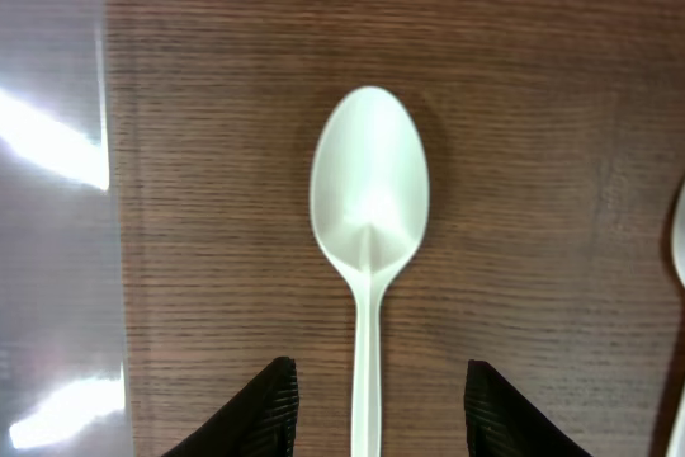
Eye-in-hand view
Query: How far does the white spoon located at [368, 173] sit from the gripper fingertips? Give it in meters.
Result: 0.061
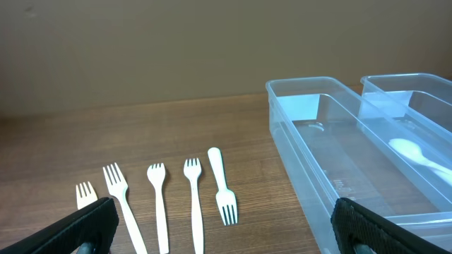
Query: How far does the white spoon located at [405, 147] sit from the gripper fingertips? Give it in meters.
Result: 0.347
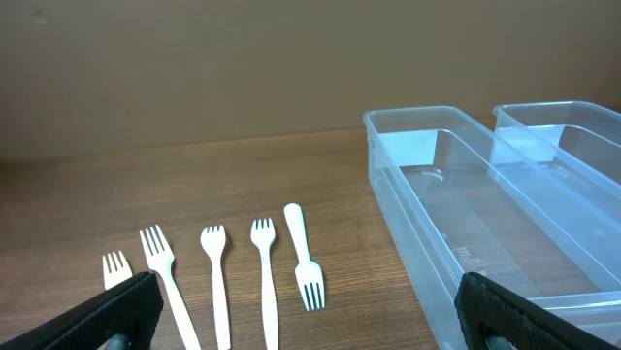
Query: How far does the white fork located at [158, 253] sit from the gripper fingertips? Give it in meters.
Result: 0.319
